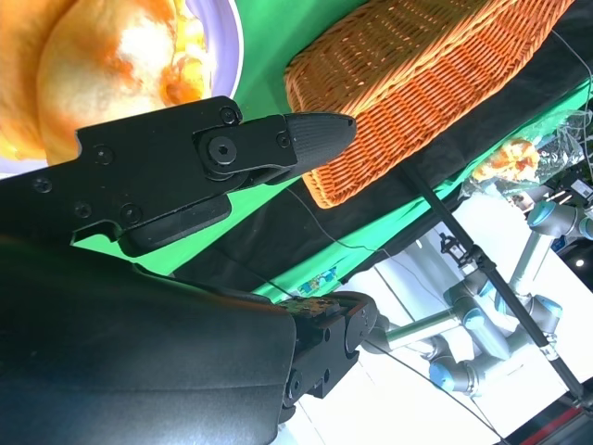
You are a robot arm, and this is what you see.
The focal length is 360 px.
The camera sees the spot at 522,244 at a depth of 1.68 m.
Seen from the camera, the spot at 401,255 lies at a depth of 1.69 m.
Of the spot at 427,416 and the spot at 396,223, the one with the larger depth is the spot at 427,416.
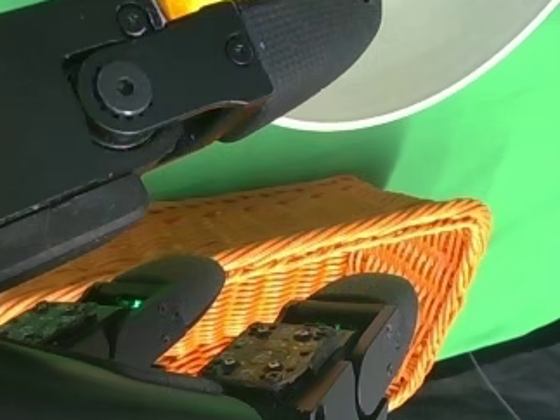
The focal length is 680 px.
The camera sees the spot at 538,337 at a depth of 1.06 m.
Seen from the camera, the spot at 462,344 lies at a depth of 0.65 m.
Of the spot at 470,56 and the spot at 141,150, the one with the larger depth is the spot at 470,56.
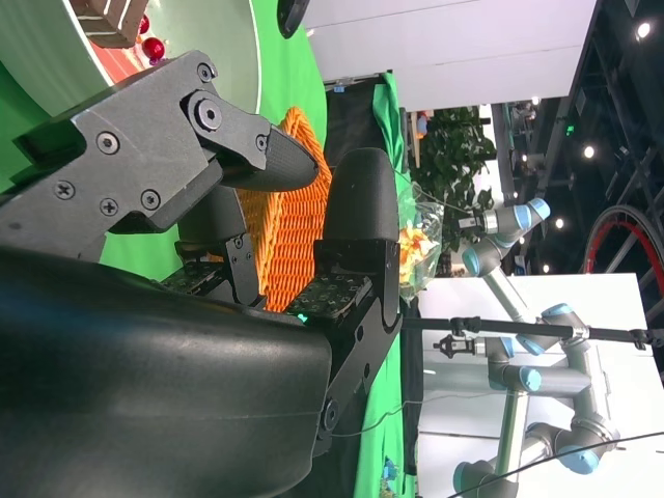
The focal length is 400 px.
The camera sees the spot at 576,466 at a depth of 1.36 m.
Seen from the camera, the spot at 440,219 lies at a depth of 1.12 m.
Of the spot at 285,42 and the spot at 495,95, the one with the larger depth is the spot at 495,95.
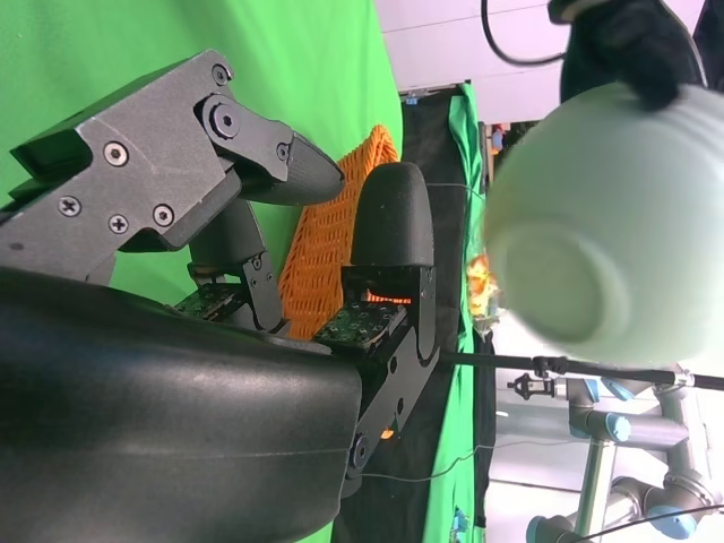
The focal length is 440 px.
The camera sees the spot at 440,234 at a depth of 1.05 m.
Seen from the camera, the spot at 422,404 lies at a depth of 0.89 m.
Of the spot at 296,290 and the spot at 172,22, the one with the larger depth is the spot at 296,290.
